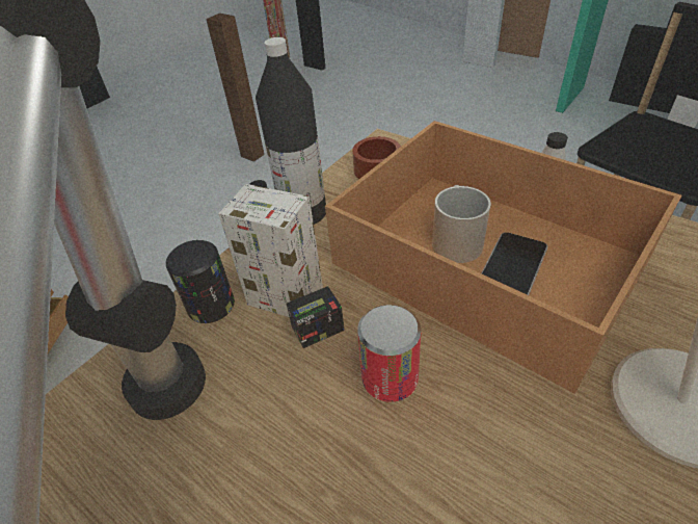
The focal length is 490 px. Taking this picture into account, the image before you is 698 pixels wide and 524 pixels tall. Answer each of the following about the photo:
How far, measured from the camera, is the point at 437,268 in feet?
2.11

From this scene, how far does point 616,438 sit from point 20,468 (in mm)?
591

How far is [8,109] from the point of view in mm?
302

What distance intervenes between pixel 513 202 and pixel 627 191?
0.608 ft

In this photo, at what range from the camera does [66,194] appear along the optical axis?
43.2 cm

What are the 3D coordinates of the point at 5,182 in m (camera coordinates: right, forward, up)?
(-0.194, 0.273, 0.045)

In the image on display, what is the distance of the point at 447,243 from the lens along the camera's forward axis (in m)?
0.77

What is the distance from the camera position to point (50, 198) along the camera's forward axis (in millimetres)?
301

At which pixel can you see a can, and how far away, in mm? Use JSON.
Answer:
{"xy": [390, 352], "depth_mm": 548}

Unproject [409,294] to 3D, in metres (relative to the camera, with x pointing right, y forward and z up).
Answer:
(0.090, 0.720, -0.048)

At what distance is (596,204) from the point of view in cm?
77.0

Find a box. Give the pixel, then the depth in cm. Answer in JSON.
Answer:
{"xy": [316, 316], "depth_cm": 66.1}

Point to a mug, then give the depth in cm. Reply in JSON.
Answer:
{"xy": [460, 232], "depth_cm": 74.3}

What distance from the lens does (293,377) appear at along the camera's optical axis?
2.160 ft

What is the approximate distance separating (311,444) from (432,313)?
0.25m

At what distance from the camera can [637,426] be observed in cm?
56.4

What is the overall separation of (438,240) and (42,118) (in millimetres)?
580
